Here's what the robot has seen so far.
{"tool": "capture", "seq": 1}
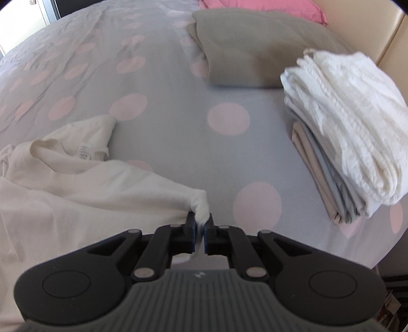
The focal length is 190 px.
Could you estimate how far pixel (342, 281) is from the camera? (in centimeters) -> Somewhere near 4.3 cm.
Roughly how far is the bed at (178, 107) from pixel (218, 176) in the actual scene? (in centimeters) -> ~14.3 cm
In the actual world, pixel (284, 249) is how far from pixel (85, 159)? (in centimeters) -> It comes to 22.1 cm.
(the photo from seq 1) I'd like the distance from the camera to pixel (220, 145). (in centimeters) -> Pixel (220, 145) sits about 28.5 cm away.
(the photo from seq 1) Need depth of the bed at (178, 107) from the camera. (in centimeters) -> 31.6 cm from the camera.
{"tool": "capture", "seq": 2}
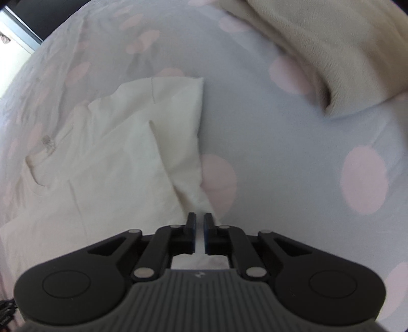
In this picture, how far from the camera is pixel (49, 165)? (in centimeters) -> About 26.3 cm from the camera.
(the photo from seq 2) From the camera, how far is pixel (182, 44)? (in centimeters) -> Roughly 25.6 cm from the viewpoint.
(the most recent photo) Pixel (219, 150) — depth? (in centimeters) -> Roughly 19.4 cm.
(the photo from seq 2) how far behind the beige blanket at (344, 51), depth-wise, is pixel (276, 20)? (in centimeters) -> by 2.7 cm
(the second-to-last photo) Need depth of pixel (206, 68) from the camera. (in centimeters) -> It's 36.9 cm away.
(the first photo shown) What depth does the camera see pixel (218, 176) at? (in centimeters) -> It's about 26.3 cm away.
